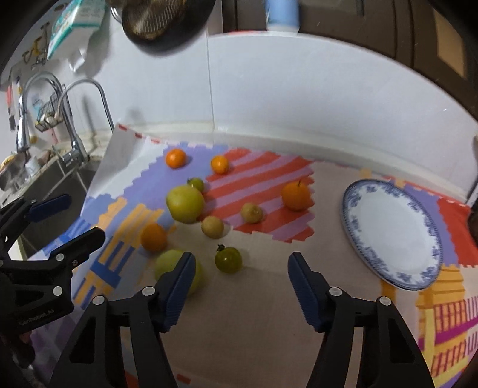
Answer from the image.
How far from the camera would you say the plate is, in m?
It's about 0.261m away.
please estimate depth for the green tomato
(in m)
Somewhere near 0.177m.
Can you estimate how far the green tomato at (228, 259) is from the plate at (355, 191), in m?
They're about 0.230m apart.
Could a parallel gripper set to 0.016m close around the green tomato? Answer yes or no.
No.
